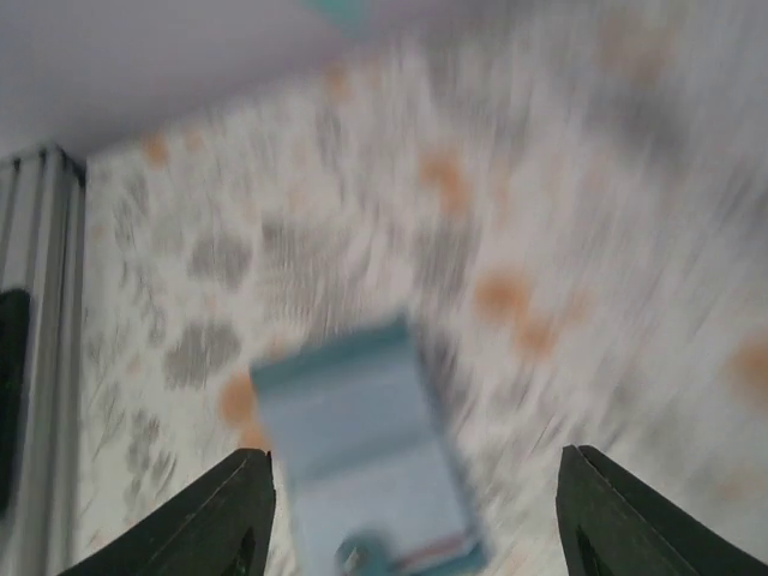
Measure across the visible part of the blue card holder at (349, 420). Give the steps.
True size ≈ 10.4 cm
Opposite edges: (288, 492), (445, 441)
Apparent size = √((445 - 288)² + (492 - 441)²) = 165 px
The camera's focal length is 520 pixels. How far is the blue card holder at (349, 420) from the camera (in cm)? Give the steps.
Depth = focal length × true size / apparent size = 520 × 10.4 / 165 = 32.8 cm
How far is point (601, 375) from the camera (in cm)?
33.6
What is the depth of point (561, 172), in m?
0.44
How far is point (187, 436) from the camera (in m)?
0.35
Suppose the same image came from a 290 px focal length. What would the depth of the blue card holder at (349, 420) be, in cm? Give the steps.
Depth = focal length × true size / apparent size = 290 × 10.4 / 165 = 18.3 cm
